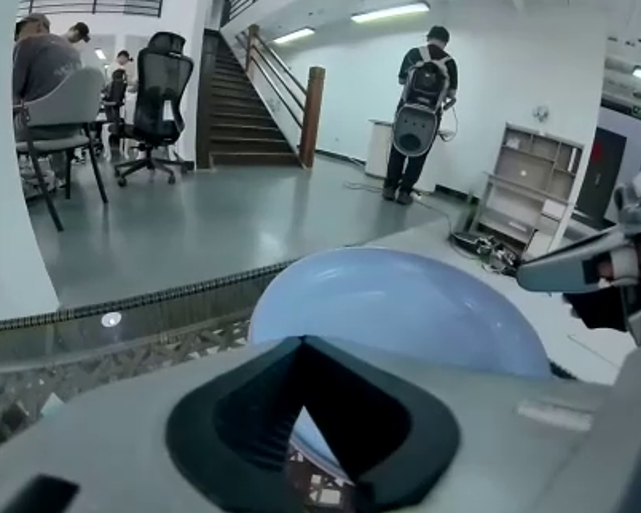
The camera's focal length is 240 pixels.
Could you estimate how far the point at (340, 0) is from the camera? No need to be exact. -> 224 cm
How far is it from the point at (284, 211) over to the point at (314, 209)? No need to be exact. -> 24 cm
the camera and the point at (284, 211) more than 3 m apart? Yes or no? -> no
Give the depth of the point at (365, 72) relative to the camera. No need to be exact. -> 313 cm
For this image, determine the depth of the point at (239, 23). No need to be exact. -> 321 cm
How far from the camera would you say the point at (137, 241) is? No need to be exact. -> 92 cm
